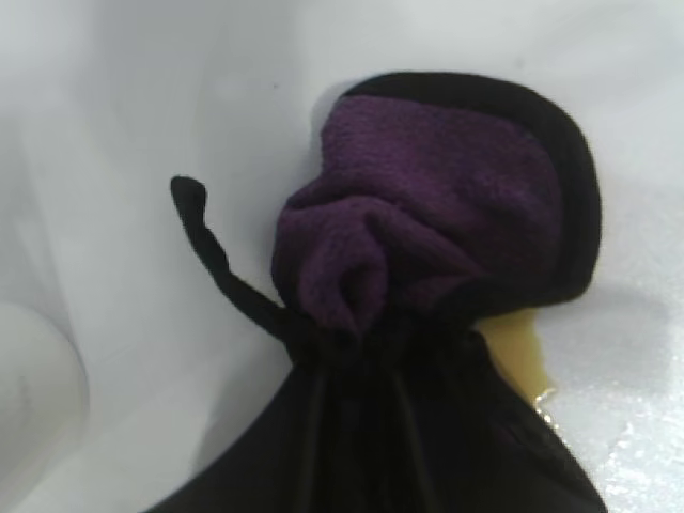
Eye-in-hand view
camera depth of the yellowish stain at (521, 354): 6 in.
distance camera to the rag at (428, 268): 5 in.
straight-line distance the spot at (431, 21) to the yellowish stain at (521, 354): 4 in.
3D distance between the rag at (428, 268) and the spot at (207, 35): 3 in.
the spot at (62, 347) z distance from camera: 6 in.
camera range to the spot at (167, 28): 6 in.
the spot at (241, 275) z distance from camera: 6 in.
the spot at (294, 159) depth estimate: 6 in.
